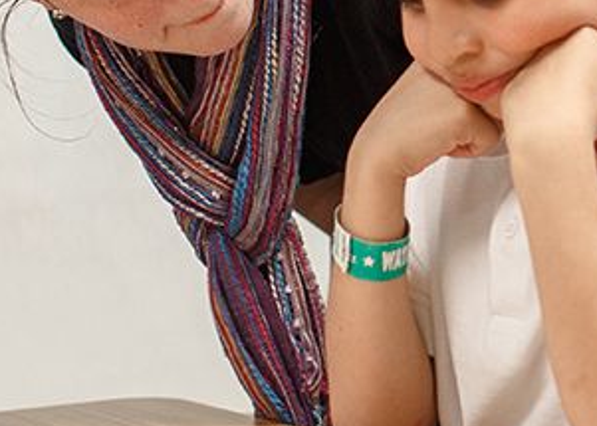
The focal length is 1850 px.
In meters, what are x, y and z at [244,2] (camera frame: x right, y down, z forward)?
(-0.04, -0.15, 1.34)

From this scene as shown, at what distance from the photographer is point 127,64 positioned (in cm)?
145

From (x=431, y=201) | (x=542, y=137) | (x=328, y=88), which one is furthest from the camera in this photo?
(x=328, y=88)

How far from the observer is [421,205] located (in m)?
1.27

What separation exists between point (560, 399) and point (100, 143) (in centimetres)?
147

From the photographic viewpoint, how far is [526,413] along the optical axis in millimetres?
1164

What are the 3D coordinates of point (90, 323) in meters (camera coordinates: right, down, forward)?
(-0.27, 0.14, 2.43)

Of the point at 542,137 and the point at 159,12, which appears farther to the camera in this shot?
the point at 159,12

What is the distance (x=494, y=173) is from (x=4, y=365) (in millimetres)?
1267

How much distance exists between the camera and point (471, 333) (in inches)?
46.7

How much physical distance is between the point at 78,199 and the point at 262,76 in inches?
42.3

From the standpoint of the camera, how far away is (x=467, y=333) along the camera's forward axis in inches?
46.8

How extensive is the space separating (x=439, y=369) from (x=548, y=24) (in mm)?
275

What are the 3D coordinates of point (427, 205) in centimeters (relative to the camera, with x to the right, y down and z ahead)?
(9, -1, 126)

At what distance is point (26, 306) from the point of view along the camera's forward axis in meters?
2.37

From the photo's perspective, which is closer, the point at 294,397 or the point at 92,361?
the point at 294,397

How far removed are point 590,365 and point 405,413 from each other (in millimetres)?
214

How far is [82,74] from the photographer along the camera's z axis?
2495 mm

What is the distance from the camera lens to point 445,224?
1227mm

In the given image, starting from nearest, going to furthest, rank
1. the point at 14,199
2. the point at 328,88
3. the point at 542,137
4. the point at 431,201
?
the point at 542,137
the point at 431,201
the point at 328,88
the point at 14,199

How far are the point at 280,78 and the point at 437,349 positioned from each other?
10.8 inches

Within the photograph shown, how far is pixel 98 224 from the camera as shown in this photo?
2.45 metres

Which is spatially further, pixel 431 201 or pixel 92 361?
pixel 92 361
